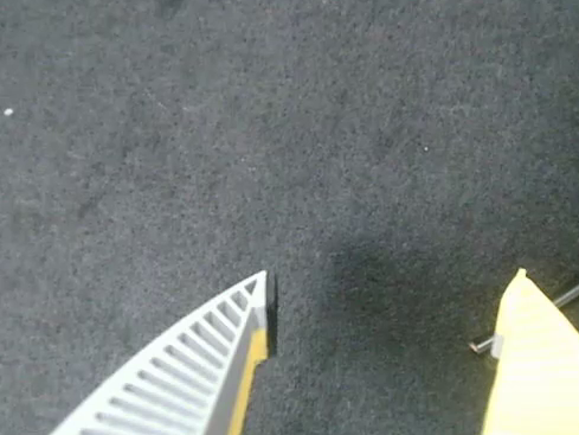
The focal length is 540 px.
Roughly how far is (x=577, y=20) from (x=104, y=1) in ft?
0.408

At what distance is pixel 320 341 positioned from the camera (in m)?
0.146

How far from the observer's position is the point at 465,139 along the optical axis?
0.140 m

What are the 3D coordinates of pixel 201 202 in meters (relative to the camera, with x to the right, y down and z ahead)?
(-0.024, -0.004, 0.146)

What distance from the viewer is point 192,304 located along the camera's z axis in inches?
5.80

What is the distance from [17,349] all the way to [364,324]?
0.096 meters

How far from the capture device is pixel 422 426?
0.145 m

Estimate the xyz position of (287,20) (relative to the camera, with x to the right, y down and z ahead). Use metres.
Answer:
(-0.001, -0.052, 0.142)

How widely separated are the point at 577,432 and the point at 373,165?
0.079 meters

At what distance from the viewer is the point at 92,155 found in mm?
148

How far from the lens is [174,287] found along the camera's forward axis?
148 mm

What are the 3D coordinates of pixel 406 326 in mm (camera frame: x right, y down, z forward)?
(31, 29, 144)

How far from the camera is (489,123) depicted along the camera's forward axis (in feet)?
0.458

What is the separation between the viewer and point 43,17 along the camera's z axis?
147 millimetres

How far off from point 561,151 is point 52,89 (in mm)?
137

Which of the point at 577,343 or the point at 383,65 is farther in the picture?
the point at 383,65

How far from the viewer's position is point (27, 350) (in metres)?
0.152

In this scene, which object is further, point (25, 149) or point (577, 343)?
point (25, 149)

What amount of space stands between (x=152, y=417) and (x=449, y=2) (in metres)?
0.120

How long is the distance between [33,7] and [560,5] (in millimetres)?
140

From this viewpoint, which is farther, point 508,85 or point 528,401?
point 508,85
